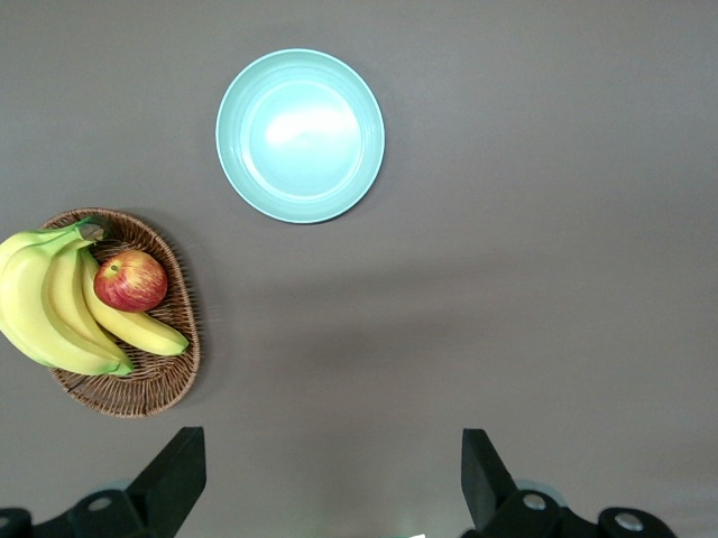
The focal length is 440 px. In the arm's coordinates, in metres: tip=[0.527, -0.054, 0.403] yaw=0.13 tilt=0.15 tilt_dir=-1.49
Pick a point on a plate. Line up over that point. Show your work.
Plate: at (300, 126)
Going straight down, the gripper lands at: (356, 246)
Offset right in the picture ~ -0.065 m
Offset up in the picture ~ 0.150 m
Picture right, in the arm's axes = (cos(yaw), sin(yaw)) = (cos(0.13), sin(0.13)) = (0.992, 0.130)
Picture up, in the arm's axes = (-sin(yaw), cos(yaw)) = (-0.130, 0.992)
Move = offset right * picture right + offset up * picture up = -0.065 * (0.992, 0.130) + 0.150 * (-0.130, 0.992) = (-0.084, 0.140) m
New position = tip + move = (0.527, -0.054) + (-0.084, 0.140) = (0.443, 0.086) m
Distance to move = sqrt((-0.084)**2 + 0.140**2) = 0.163 m
Lined up before moving (within 0.02 m)? 0.163 >= 0.02, so no
